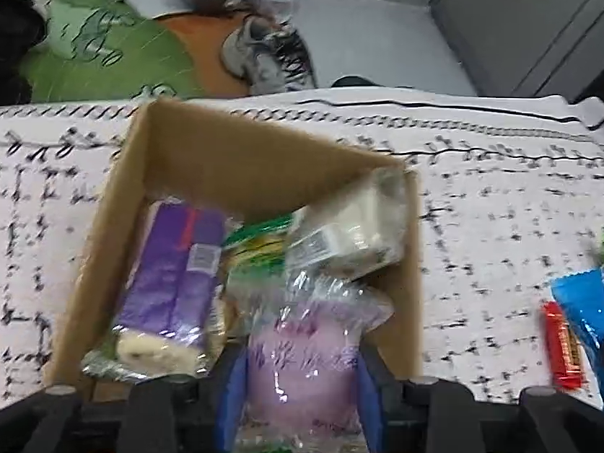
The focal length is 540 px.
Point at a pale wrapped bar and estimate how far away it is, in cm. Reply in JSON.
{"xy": [352, 227], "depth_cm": 26.1}
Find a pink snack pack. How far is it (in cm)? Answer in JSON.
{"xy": [302, 371], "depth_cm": 13.3}
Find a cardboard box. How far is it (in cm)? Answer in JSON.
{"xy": [193, 151], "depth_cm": 29.4}
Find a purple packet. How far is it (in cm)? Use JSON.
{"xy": [175, 281], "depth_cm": 26.3}
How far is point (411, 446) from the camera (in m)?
0.097
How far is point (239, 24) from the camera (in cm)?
114.1
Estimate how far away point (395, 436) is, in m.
0.096
